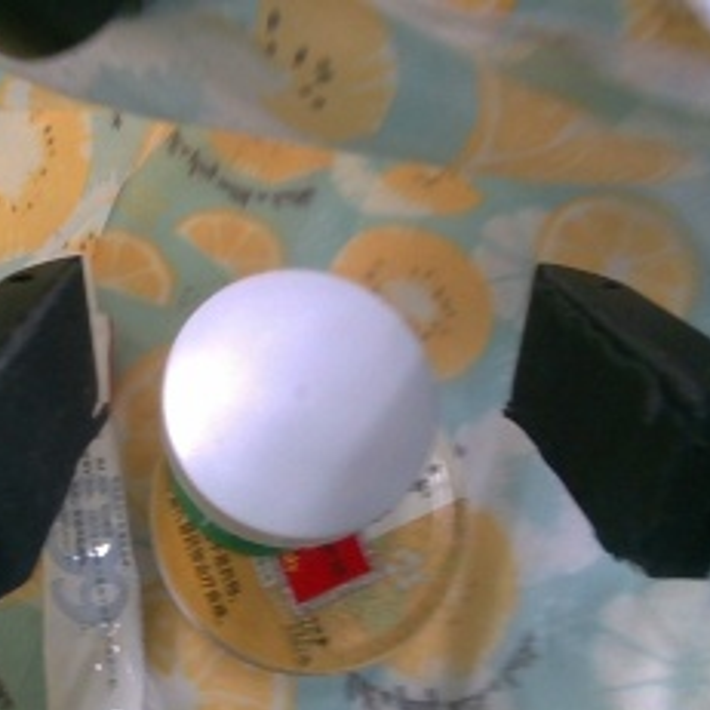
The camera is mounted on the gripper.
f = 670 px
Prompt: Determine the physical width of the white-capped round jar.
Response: 4.1 centimeters.

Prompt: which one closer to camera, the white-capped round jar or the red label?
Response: The white-capped round jar.

